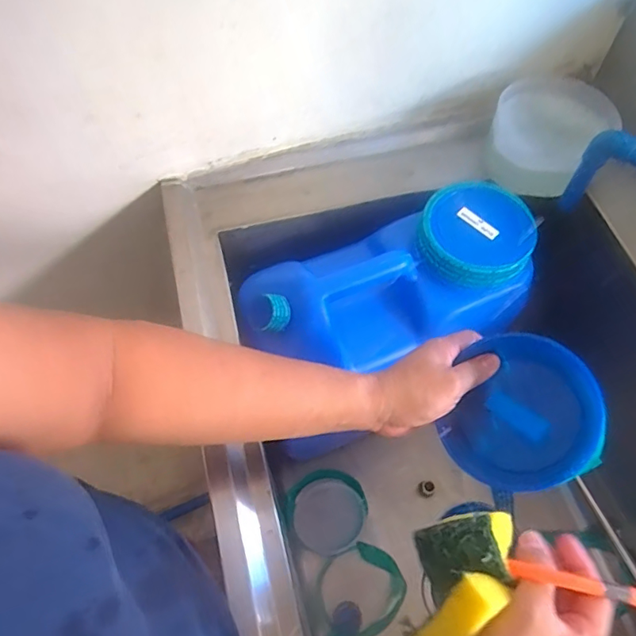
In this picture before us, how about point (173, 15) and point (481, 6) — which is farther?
point (481, 6)

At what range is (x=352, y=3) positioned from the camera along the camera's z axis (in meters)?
0.54

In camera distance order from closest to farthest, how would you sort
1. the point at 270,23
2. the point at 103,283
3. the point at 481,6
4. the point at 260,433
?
the point at 260,433 → the point at 270,23 → the point at 481,6 → the point at 103,283

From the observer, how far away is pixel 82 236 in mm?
643

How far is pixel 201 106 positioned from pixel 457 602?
529 millimetres

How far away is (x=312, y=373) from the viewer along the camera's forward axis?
39.8 cm

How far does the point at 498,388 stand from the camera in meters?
0.44

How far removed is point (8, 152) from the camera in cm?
50.5

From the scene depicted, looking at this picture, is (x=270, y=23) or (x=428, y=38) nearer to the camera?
(x=270, y=23)

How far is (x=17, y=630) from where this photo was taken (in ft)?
0.60

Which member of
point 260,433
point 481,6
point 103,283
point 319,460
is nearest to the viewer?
point 260,433

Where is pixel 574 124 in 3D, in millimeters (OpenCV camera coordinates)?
(317, -239, 628)

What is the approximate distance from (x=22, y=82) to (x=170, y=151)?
165 millimetres

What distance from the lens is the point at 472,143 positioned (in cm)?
66.9

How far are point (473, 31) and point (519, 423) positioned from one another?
47.4 cm

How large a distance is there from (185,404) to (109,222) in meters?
0.38

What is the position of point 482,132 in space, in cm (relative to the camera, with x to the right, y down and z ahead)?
(21.9, -24.7, 67.6)

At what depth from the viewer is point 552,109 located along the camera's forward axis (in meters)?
0.64

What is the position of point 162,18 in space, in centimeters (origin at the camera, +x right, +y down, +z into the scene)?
(-14.5, -28.0, 47.5)

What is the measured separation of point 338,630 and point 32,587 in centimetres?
66.8

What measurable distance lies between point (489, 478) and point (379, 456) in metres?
0.46

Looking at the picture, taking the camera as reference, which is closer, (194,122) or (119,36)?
(119,36)

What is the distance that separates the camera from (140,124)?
54.6 centimetres
